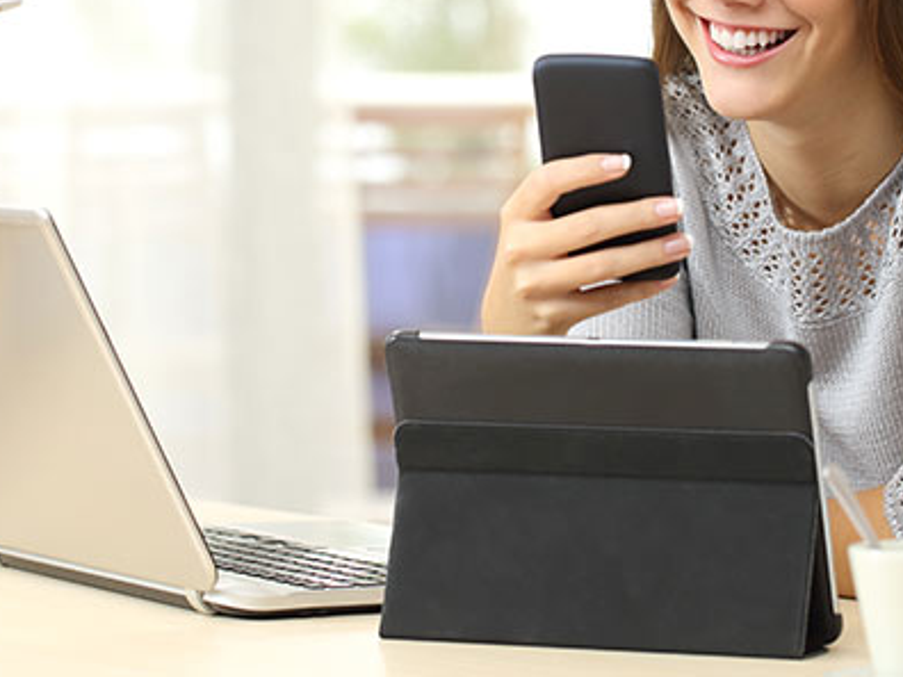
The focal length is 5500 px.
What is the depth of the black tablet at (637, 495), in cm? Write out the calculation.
Endpoints: (394, 495), (823, 495)
Actual span: about 23.6 cm
Span in the image = 823 - 394 = 429 px
Distance = focal length * actual span / span in the image = 5500 * 23.6 / 429 = 302.6 cm
